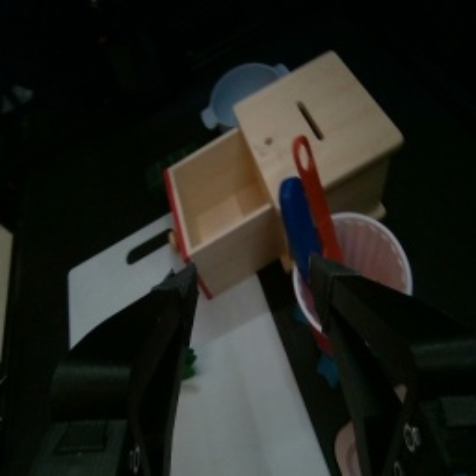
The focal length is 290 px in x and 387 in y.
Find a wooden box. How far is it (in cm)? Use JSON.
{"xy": [224, 198], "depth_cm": 46.6}
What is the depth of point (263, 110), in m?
0.386
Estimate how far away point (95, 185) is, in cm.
59.1
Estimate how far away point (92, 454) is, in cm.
6.5
